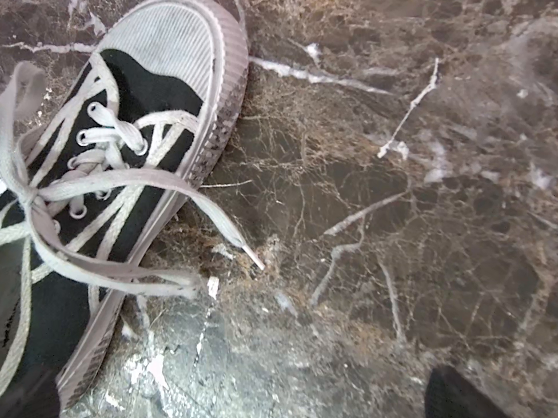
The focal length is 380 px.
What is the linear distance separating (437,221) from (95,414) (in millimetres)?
221

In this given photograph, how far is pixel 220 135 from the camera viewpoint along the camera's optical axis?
20.2 cm

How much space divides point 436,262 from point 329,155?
0.071 metres

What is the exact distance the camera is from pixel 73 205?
0.608 feet

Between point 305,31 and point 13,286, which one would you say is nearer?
point 13,286

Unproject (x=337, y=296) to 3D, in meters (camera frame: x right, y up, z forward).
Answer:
(0.029, -0.041, 0.207)

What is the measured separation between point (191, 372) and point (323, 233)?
105mm

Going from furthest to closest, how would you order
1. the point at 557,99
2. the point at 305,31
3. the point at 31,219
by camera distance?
the point at 305,31 > the point at 557,99 > the point at 31,219

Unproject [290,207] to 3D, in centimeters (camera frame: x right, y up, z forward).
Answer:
(0.6, 0.2, 21.3)

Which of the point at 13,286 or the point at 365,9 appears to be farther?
the point at 365,9

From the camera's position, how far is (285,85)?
0.712 ft

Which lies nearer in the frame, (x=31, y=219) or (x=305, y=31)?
(x=31, y=219)

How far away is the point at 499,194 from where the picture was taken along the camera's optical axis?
193mm

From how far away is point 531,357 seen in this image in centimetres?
18.9

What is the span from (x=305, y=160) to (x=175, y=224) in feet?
0.277

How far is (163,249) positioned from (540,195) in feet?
0.639

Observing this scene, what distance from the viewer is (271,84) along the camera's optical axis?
8.61 inches

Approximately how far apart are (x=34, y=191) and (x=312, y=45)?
16.2cm

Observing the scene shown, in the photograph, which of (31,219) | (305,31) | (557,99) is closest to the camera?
(31,219)

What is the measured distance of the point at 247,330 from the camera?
21.6 centimetres

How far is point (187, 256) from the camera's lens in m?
0.225

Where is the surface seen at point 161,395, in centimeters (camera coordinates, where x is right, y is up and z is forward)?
(-6.8, -9.9, 22.5)

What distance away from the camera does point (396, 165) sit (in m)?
0.203
